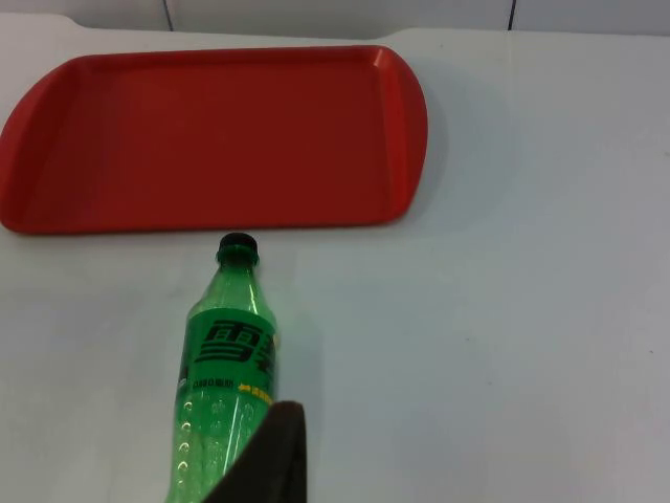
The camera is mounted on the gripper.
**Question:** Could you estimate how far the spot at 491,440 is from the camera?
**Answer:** 0.406 m

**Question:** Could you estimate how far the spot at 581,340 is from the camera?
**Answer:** 0.452 m

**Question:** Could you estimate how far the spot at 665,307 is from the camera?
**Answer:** 0.467 m

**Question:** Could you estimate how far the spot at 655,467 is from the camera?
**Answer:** 0.390 m

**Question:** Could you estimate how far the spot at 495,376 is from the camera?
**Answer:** 0.436 m

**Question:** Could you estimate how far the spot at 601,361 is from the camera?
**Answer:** 0.440 m

